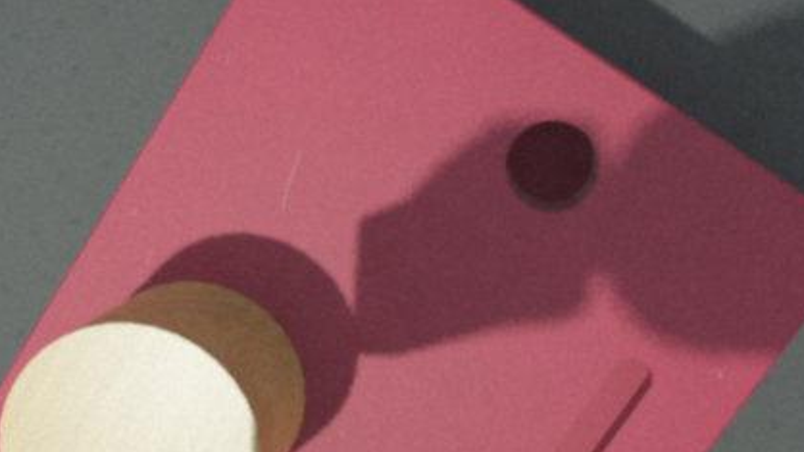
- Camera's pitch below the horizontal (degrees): 78
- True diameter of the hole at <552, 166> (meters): 0.014
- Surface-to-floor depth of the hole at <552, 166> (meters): 0.013
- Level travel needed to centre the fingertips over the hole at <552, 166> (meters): 0.035
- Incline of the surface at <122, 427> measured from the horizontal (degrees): 0
